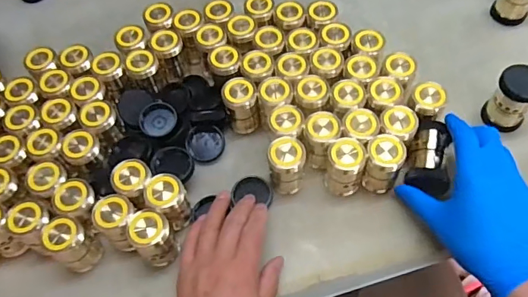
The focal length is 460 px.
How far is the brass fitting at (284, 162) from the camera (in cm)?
48.0
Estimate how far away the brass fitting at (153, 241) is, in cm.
44.8
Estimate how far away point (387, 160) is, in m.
0.46
